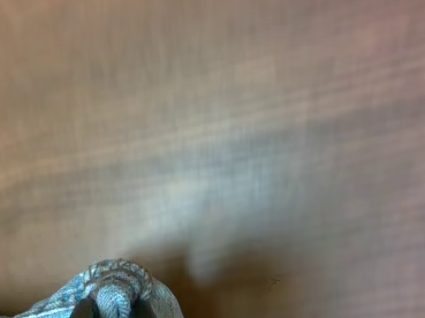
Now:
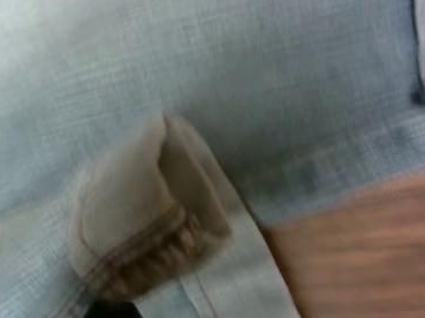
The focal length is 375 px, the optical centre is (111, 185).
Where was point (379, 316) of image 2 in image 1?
out of view
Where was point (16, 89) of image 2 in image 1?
out of view
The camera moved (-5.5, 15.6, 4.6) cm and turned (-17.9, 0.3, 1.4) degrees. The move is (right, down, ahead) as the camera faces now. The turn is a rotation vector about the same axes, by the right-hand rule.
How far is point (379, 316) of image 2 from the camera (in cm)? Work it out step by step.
In image 1: out of view, so can't triangulate
Estimated depth ≈ 13.1 cm
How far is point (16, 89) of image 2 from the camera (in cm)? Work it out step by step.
In image 1: out of view, so can't triangulate
Estimated depth ≈ 15.7 cm
